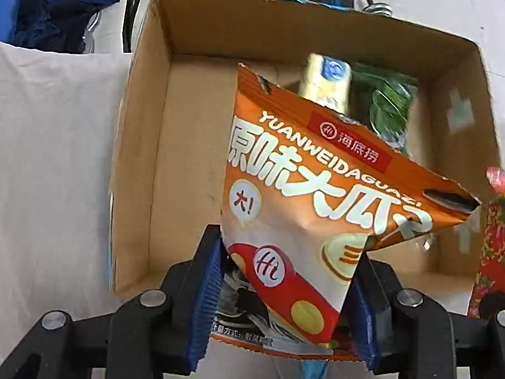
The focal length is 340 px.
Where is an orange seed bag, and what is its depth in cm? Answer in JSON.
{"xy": [320, 189], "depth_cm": 8.9}
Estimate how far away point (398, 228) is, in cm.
8.2
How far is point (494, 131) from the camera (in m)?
0.279
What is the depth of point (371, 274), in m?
0.086
